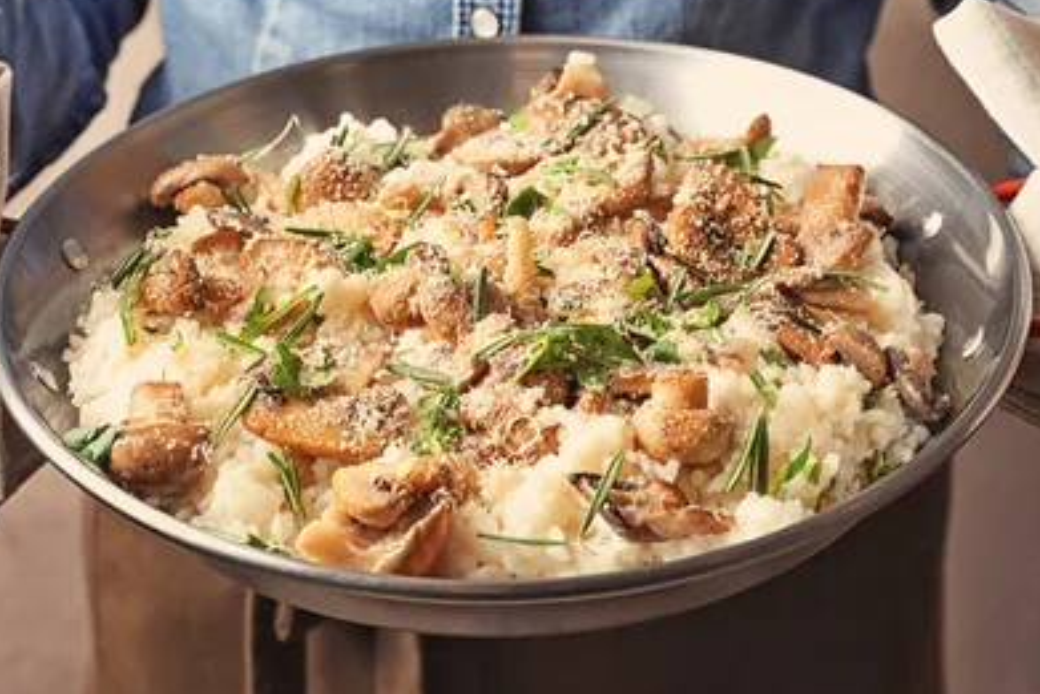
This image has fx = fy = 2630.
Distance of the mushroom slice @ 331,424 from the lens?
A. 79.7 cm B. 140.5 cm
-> A
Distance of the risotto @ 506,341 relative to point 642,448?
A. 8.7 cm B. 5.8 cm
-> B
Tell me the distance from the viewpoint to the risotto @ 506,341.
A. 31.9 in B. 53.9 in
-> A
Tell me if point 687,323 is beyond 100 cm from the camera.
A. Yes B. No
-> B
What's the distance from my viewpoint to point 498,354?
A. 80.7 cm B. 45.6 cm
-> A
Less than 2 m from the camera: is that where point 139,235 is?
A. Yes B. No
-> A
